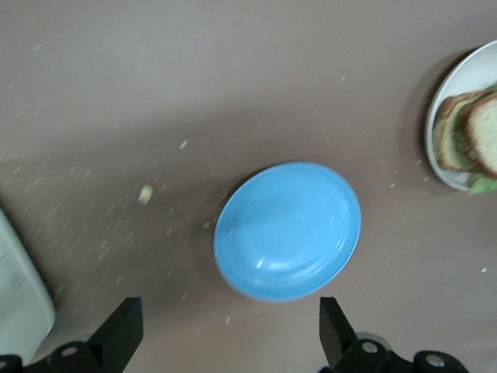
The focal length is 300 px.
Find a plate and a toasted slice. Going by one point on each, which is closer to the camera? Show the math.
Plate: pixel (289, 225), depth ≈ 41.0 cm
Toasted slice: pixel (478, 116), depth ≈ 35.9 cm
Compare the depths: 35.9 < 41.0
Answer: toasted slice
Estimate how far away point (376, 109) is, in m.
0.385
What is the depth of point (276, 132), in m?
0.368
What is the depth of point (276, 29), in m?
0.330
